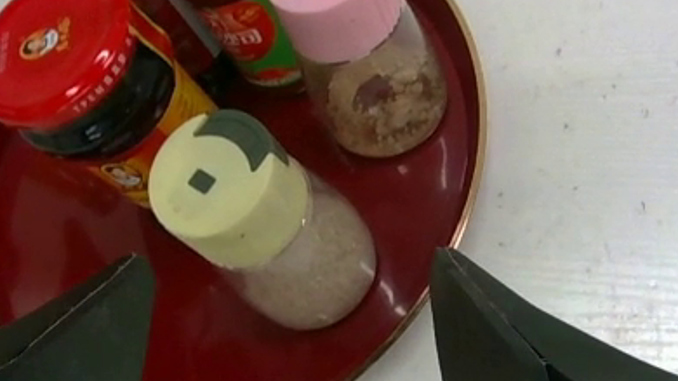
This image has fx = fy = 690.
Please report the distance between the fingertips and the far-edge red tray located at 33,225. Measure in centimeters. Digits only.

28.5

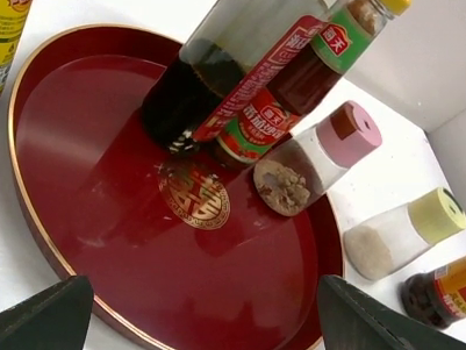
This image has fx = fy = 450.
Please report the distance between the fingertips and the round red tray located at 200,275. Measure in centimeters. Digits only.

18.2

